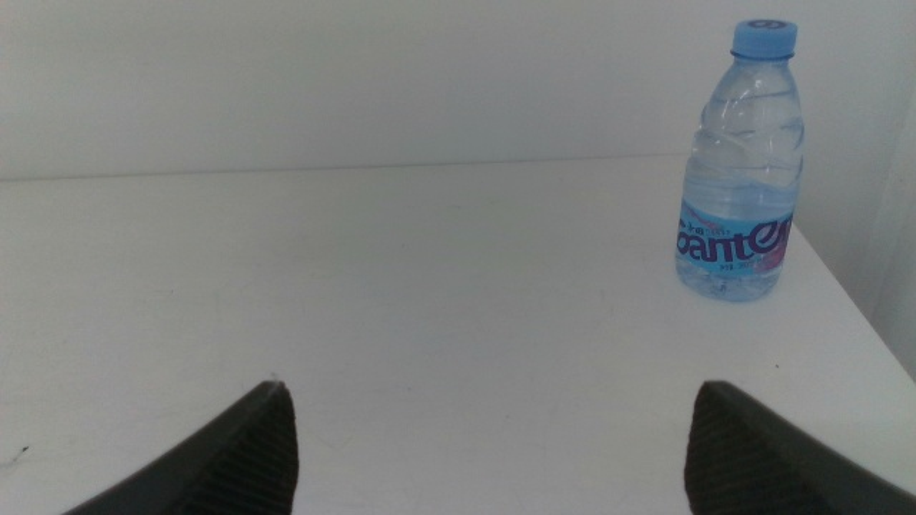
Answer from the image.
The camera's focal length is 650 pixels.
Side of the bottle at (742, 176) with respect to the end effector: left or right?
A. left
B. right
B.
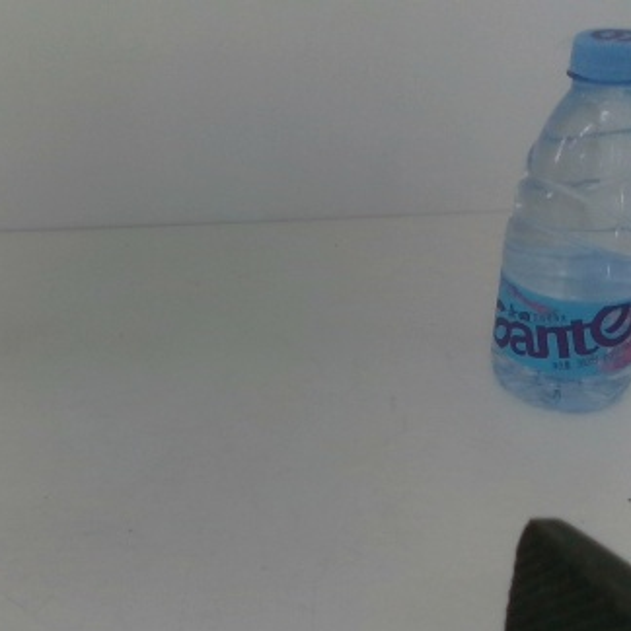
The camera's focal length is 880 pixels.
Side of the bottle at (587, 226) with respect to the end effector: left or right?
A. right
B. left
A.
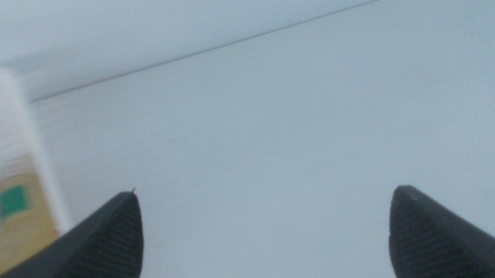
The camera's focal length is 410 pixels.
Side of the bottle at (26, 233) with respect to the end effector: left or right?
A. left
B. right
A.
